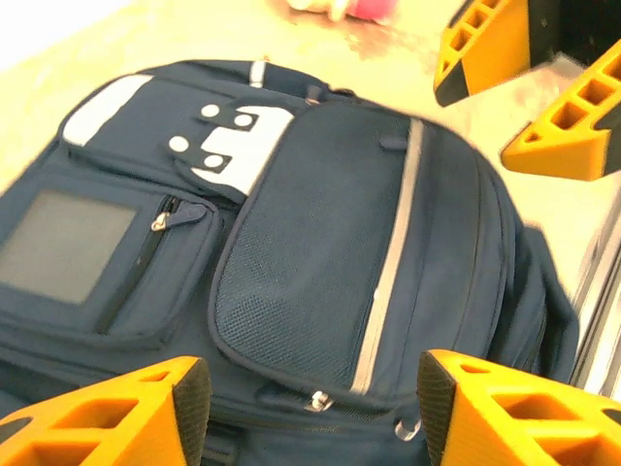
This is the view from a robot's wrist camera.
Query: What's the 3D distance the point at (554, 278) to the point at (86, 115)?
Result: Roughly 39.7 cm.
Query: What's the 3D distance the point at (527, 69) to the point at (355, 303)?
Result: Roughly 17.2 cm.
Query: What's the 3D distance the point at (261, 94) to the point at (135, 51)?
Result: Roughly 27.8 cm.
